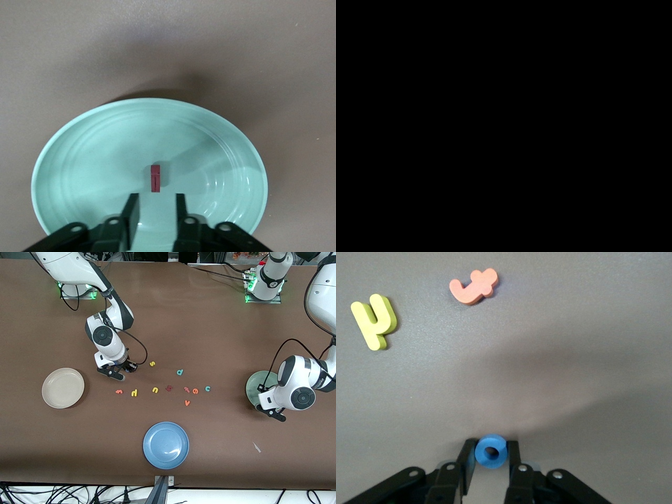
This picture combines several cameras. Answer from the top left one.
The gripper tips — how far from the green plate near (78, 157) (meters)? My estimate: 0.08 meters.
